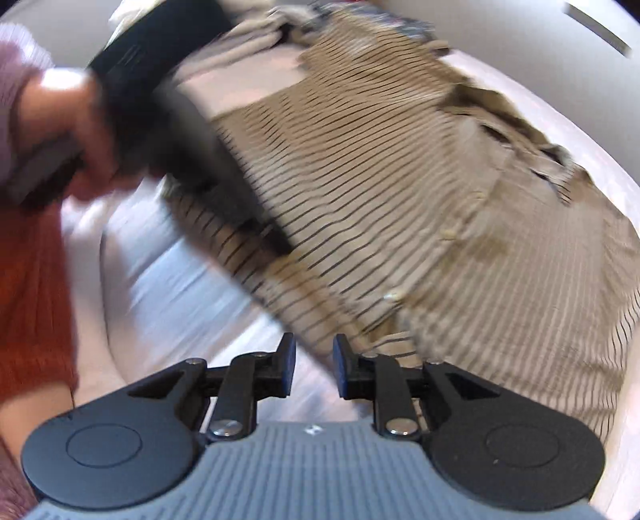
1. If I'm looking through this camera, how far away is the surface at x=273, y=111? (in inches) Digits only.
13.8
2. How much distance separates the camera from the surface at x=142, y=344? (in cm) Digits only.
22.5
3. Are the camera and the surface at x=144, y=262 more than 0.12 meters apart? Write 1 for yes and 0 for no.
1
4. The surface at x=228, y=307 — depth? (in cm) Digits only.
24.6
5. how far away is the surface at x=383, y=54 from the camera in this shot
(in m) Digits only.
0.438
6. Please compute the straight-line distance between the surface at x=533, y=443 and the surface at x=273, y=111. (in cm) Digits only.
40.7
